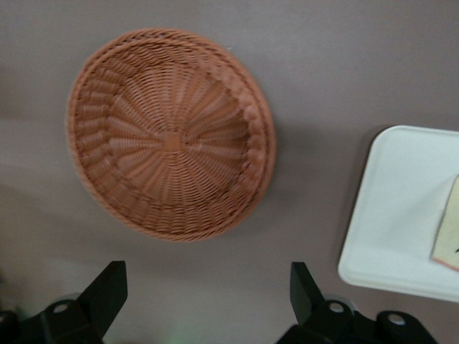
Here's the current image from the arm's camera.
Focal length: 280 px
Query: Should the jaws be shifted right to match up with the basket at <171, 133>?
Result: No.
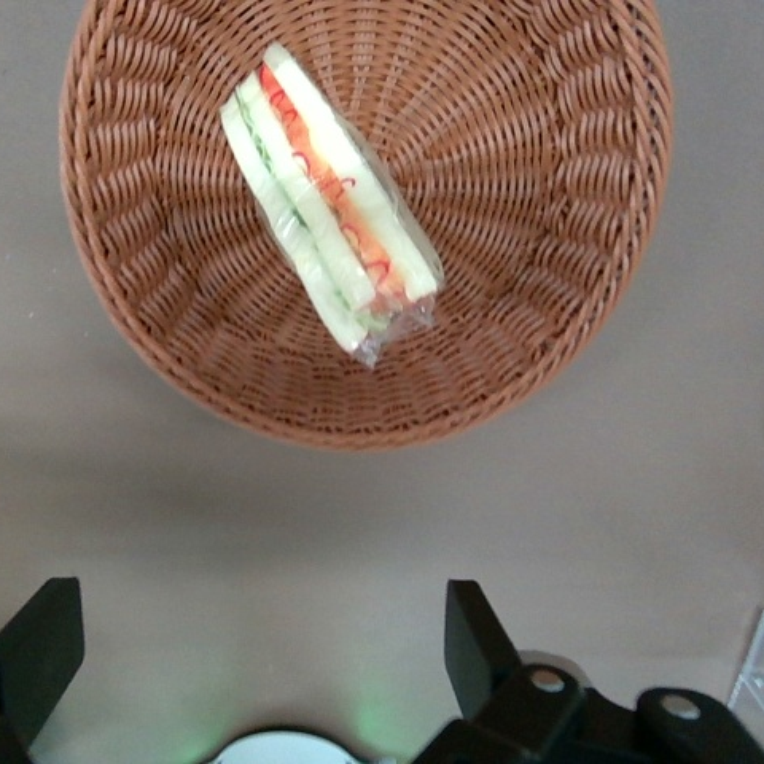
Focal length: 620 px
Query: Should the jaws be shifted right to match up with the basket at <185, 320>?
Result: No.
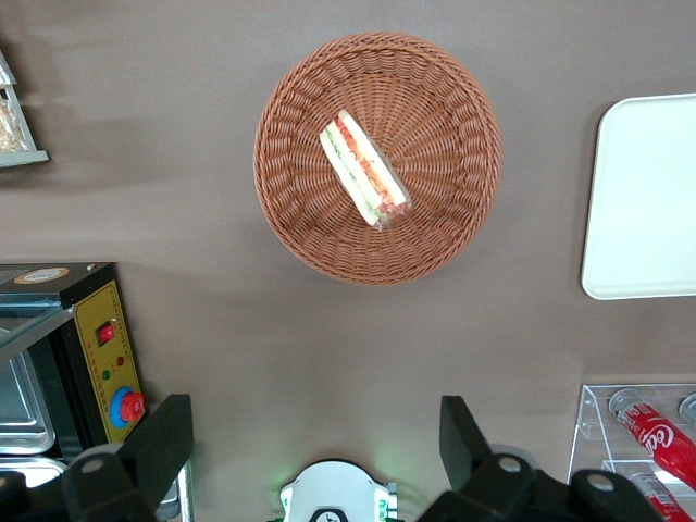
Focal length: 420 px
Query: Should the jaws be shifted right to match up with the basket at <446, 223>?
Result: Yes.
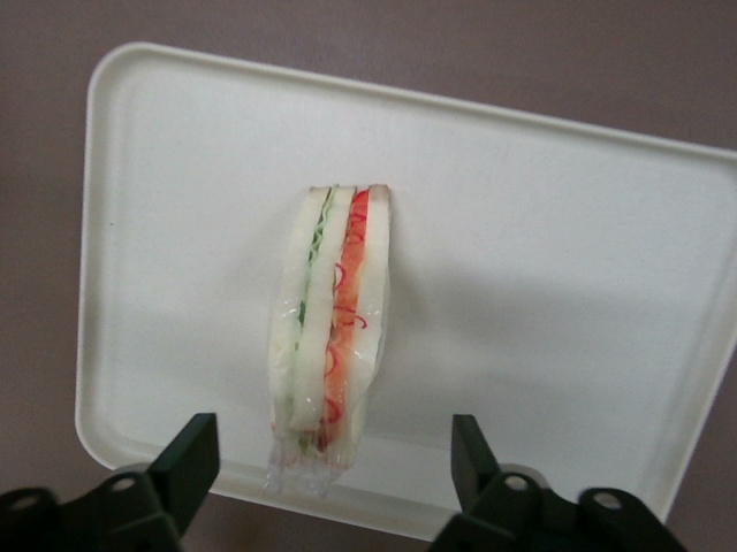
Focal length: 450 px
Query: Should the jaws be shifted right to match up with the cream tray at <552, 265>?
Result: Yes.
